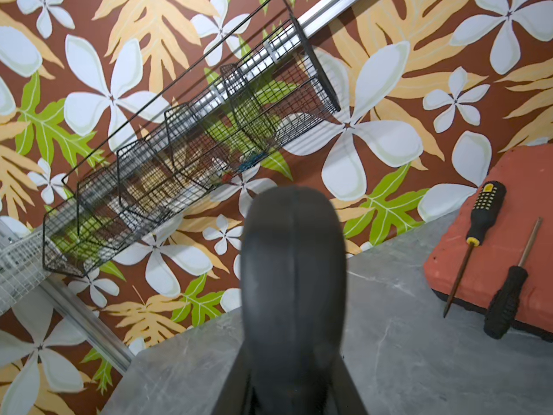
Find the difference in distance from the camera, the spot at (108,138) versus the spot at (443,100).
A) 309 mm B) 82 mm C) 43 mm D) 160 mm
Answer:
B
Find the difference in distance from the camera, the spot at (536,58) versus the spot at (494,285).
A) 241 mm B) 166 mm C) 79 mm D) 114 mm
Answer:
D
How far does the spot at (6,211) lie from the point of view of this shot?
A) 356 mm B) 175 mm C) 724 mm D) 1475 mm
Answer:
C
